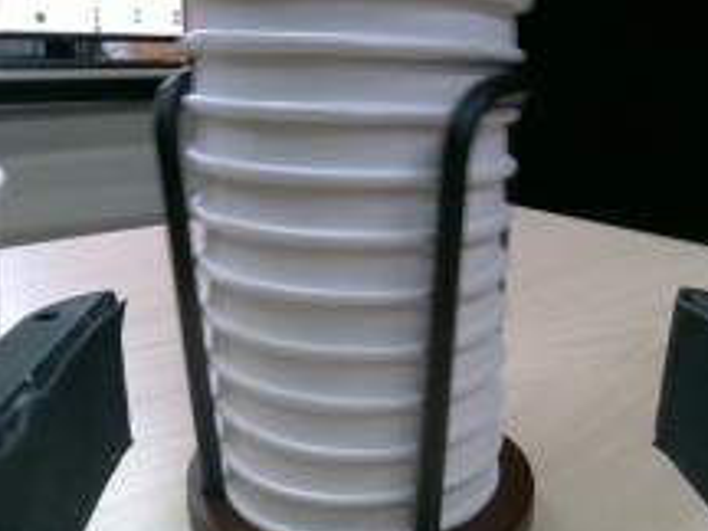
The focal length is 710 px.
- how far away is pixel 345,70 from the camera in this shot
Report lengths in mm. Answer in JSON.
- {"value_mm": 153}
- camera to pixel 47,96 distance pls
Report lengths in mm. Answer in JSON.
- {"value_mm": 1344}
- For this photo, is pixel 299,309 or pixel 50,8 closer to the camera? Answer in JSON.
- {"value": "pixel 299,309"}
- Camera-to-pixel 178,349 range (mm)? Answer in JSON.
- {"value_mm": 339}
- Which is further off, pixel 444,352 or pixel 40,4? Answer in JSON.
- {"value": "pixel 40,4"}
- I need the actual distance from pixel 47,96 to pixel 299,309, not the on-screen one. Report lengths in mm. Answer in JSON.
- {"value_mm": 1350}
